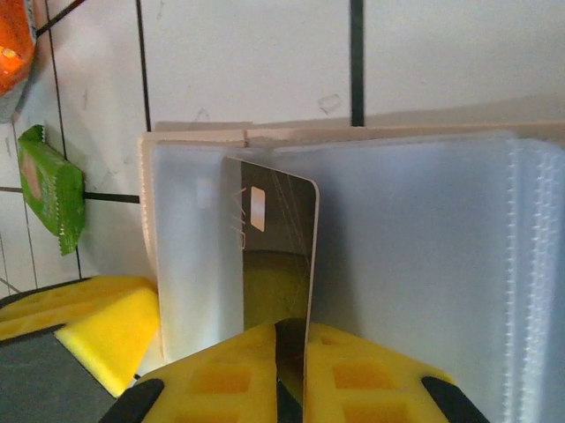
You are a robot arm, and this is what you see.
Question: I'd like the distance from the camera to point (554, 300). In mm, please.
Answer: Point (554, 300) sits about 61 mm away.

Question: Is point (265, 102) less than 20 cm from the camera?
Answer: yes

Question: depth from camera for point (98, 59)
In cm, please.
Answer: Roughly 17.1 cm from the viewpoint.

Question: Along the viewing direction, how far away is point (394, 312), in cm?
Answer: Looks like 8.1 cm.

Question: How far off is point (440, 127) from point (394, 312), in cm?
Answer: Around 4.3 cm.

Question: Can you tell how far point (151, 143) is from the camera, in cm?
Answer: I'd say 14.9 cm.

